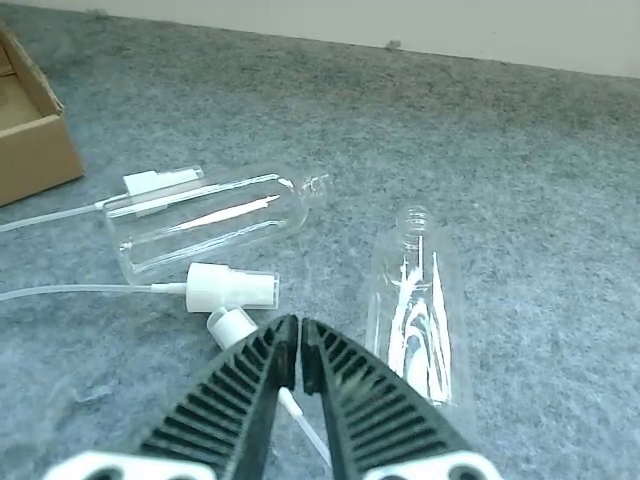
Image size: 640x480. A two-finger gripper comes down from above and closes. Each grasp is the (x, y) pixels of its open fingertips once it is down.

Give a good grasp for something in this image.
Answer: [[121, 188], [145, 243]]

